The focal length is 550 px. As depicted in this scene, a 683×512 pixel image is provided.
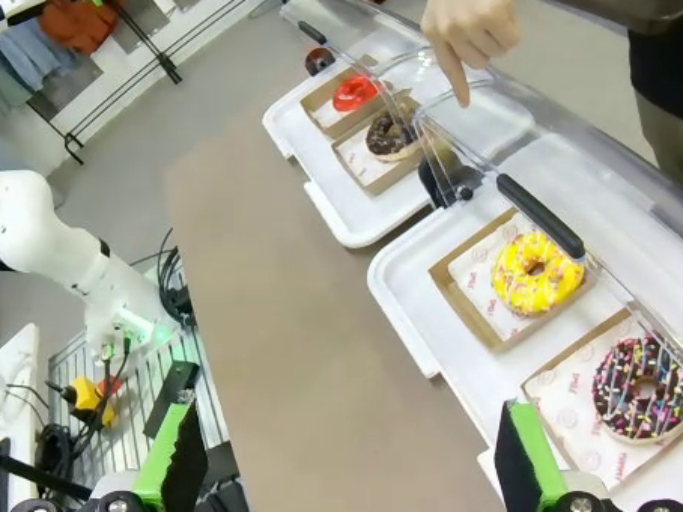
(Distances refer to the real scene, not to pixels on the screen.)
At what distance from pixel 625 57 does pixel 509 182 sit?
197.1 centimetres

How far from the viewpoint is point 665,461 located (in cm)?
37.1

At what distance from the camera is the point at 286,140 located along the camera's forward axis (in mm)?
900

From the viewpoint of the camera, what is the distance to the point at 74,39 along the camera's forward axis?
353.8 centimetres

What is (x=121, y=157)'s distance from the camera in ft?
11.683

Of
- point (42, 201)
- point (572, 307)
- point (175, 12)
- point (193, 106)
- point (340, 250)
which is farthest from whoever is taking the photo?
point (175, 12)

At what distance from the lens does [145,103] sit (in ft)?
13.054

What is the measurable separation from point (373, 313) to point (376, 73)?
10.95 inches

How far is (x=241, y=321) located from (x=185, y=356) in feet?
0.946

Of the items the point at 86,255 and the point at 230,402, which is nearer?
the point at 230,402

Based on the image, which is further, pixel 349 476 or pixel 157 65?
pixel 157 65

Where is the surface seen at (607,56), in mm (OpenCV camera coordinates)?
(1087, -814, 1944)

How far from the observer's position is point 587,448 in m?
0.417

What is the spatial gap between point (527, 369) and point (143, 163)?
125.77 inches

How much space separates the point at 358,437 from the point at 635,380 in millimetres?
283

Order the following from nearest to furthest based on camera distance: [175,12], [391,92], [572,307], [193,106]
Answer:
[572,307] < [391,92] < [193,106] < [175,12]

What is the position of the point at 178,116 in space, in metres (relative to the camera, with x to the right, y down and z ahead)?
(-1.087, -0.938, 3.463)

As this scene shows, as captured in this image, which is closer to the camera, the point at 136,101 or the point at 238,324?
the point at 238,324

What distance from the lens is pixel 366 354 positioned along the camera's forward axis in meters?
0.603

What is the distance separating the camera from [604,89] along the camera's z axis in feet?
6.072

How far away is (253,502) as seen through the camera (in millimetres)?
555

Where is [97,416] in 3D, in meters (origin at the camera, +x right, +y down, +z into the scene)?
(-0.459, 0.301, 0.925)

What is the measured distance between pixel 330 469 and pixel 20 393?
880 millimetres
